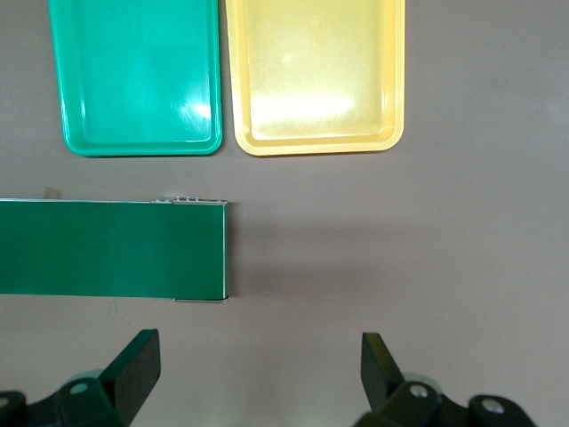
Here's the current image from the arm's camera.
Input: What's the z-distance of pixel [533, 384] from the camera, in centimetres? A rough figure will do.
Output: 63
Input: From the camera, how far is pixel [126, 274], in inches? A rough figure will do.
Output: 21
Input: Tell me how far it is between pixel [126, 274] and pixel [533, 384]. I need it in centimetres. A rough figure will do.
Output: 75
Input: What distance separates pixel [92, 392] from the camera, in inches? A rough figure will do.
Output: 4
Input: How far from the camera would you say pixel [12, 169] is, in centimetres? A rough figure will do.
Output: 57
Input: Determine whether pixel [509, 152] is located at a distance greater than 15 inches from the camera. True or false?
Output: True
